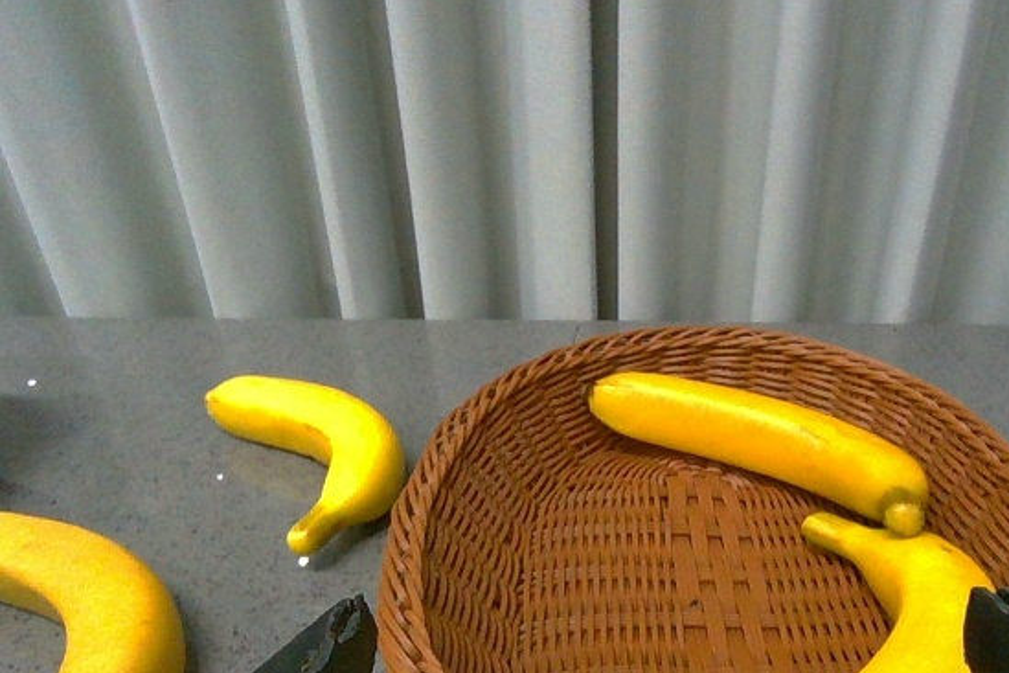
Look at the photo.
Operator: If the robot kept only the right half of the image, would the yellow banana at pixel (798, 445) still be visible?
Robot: Yes
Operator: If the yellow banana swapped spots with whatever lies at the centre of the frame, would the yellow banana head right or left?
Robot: Left
